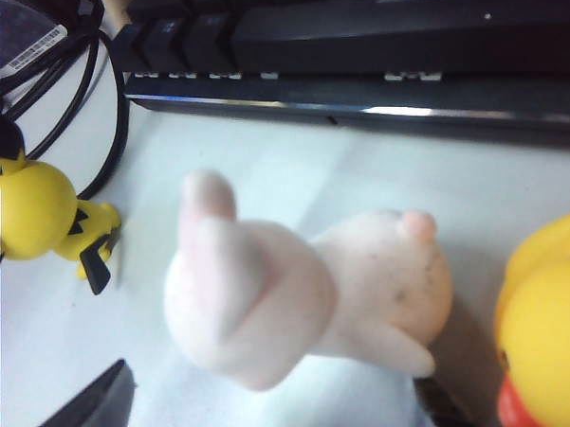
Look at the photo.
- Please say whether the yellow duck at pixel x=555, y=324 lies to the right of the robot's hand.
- yep
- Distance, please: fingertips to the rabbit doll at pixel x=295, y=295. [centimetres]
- roughly 2.5 cm
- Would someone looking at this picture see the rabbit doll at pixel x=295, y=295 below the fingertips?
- nope
